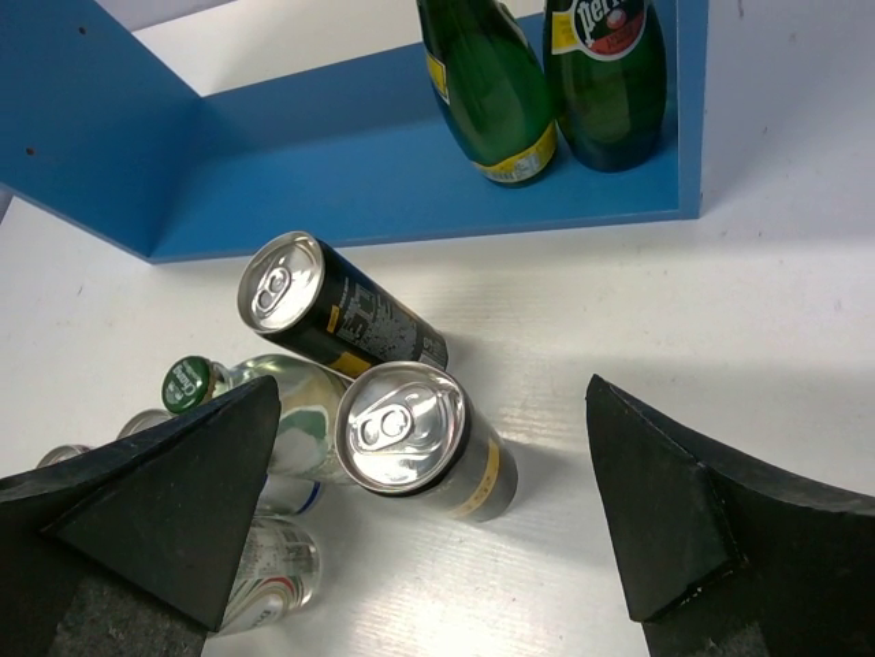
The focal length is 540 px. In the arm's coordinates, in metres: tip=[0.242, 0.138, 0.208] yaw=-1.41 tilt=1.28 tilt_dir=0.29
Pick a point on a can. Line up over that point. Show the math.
Can: pixel (414, 438)
Where the gripper would land: (577, 470)
Gap right in the image ≈ -0.035 m
Gap up in the image ≈ -0.001 m
Image right, in the arm's axes = (cos(yaw), sin(yaw)) = (cos(-1.41), sin(-1.41)) = (0.160, -0.987)
Image up, in the arm's axes = (-sin(yaw), cos(yaw)) = (0.987, 0.160)
Move = gap right × image right + gap up × image up = -0.035 × (0.160, -0.987) + (-0.001) × (0.987, 0.160) = (-0.007, 0.034) m
New position = tip + move = (0.242, 0.138) + (-0.007, 0.034) = (0.235, 0.172) m
Length of the move = √((-0.007)² + 0.034²) = 0.035 m
Already lined up (within 0.02 m)? 0.035 ≥ 0.02, so no
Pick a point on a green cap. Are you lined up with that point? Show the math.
Green cap: pixel (189, 382)
Where the gripper would land: (577, 470)
Gap right in the image ≈ -0.134 m
Gap up in the image ≈ 0.025 m
Image right, in the arm's axes = (cos(yaw), sin(yaw)) = (cos(-1.41), sin(-1.41)) = (0.160, -0.987)
Image up, in the arm's axes = (-sin(yaw), cos(yaw)) = (0.987, 0.160)
Move = gap right × image right + gap up × image up = -0.134 × (0.160, -0.987) + 0.025 × (0.987, 0.160) = (0.003, 0.136) m
New position = tip + move = (0.242, 0.138) + (0.003, 0.136) = (0.245, 0.274) m
Length of the move = √(0.003² + 0.136²) = 0.136 m
Lined up (within 0.02 m)? 0.136 ≥ 0.02, so no
